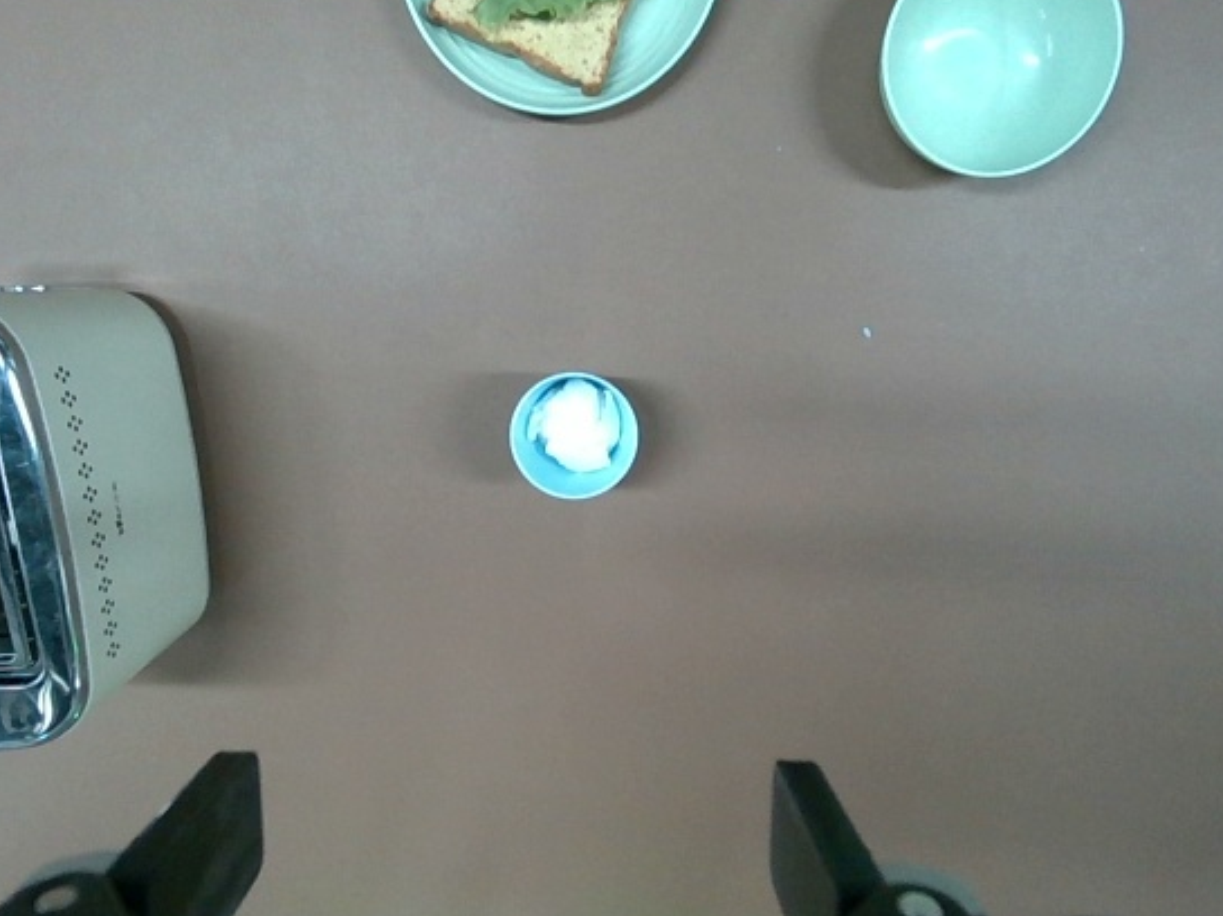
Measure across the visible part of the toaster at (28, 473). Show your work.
Actual size ≈ 26.5 cm
Edges: (28, 286), (28, 746)
Size in the image = 746 − 286 = 460 px
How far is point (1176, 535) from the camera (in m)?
0.605
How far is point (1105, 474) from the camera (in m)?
0.597
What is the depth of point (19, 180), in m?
0.579
